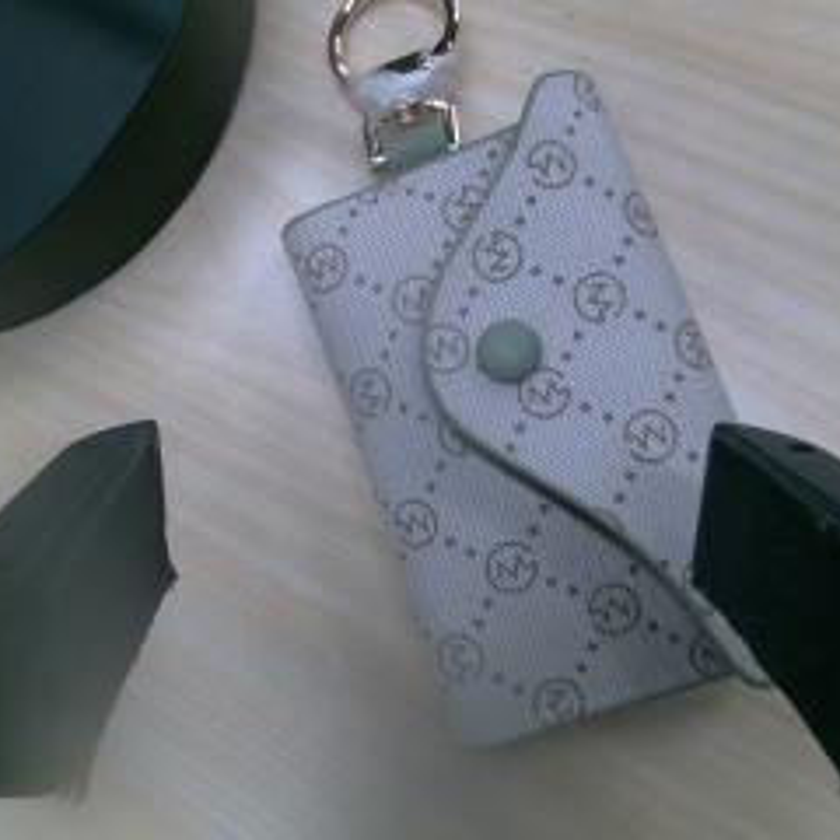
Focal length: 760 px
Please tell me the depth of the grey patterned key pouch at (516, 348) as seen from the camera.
Roughly 4.8 inches.
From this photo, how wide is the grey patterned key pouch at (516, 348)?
roughly 2.4 inches
